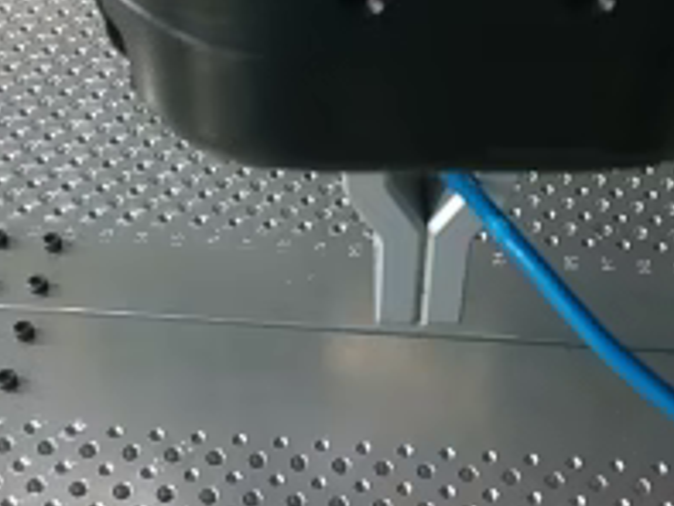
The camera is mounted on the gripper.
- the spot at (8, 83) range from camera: 26in
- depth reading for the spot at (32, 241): 23in
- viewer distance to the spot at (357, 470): 19in
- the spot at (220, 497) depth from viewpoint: 19in
